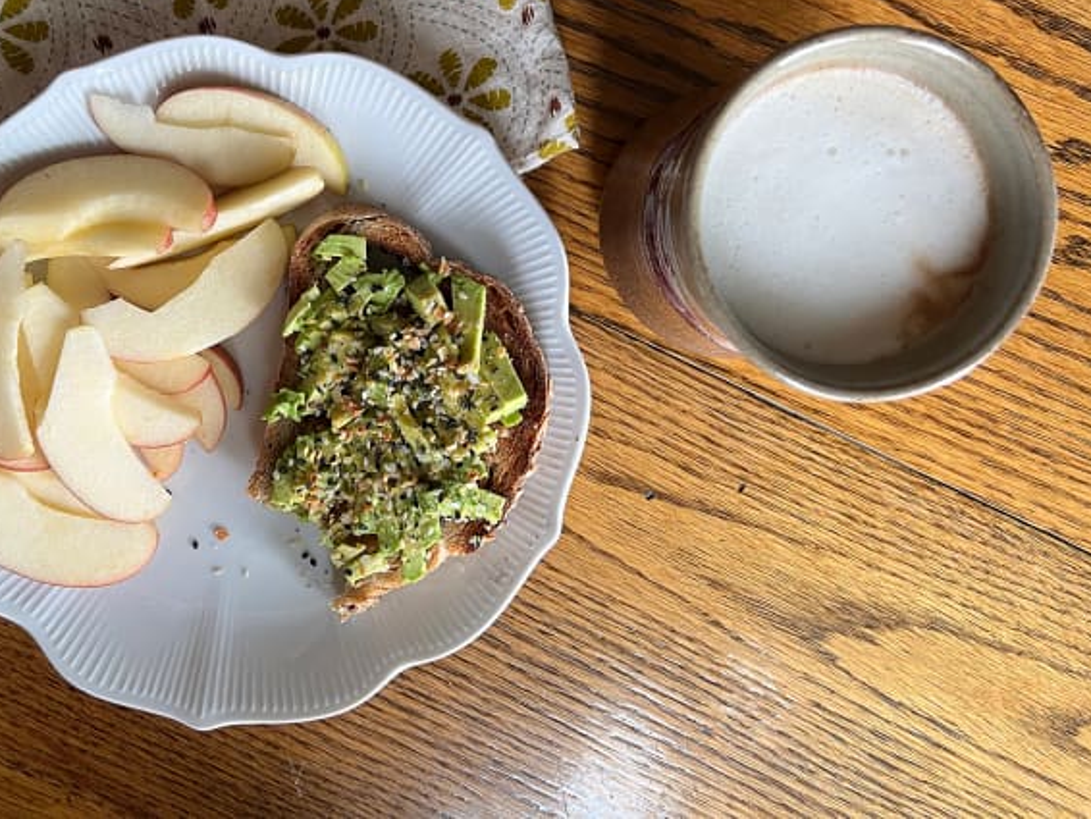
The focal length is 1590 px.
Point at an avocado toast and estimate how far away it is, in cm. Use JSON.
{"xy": [399, 401], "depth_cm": 46.3}
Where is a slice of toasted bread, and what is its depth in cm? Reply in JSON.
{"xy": [498, 320], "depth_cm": 47.6}
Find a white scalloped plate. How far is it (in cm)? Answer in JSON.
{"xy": [266, 563], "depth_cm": 49.3}
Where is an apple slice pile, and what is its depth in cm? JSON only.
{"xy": [114, 322], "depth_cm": 46.4}
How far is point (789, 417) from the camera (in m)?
0.502
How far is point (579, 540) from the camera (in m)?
0.505
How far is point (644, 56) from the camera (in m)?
0.487
